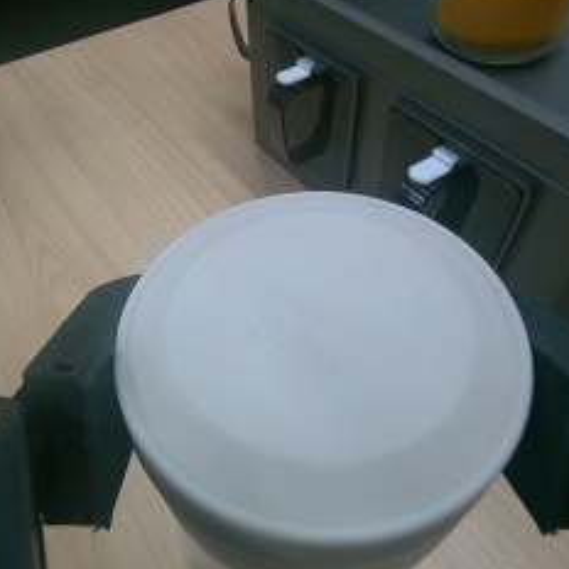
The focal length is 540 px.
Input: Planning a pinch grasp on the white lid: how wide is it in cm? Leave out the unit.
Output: 5.7
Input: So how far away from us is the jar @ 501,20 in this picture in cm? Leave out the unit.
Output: 31.2
